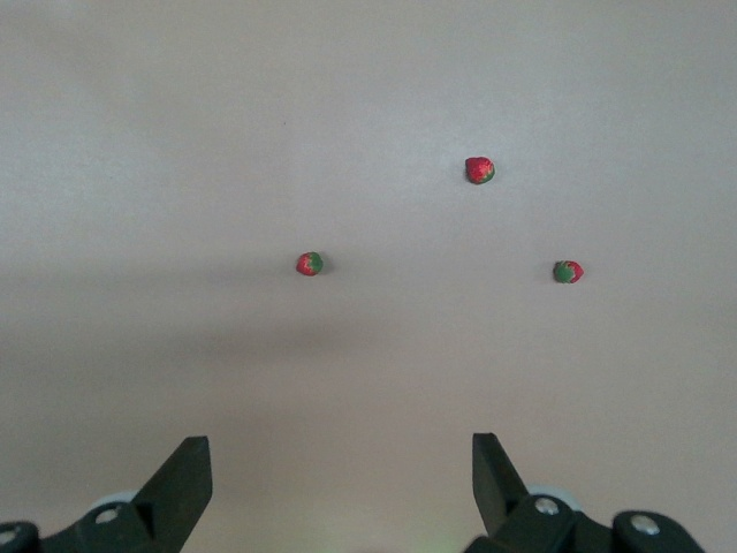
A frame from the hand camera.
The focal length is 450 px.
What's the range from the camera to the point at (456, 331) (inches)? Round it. Roughly 25 in.
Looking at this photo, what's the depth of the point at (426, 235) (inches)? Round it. Roughly 24 in from the viewpoint.
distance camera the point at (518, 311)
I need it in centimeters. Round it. 62 cm from the camera.
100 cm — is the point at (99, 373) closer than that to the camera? Yep
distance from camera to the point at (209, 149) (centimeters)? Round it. It's roughly 59 cm from the lens.
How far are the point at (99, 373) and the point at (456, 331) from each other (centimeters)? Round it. I'd say 53 cm.
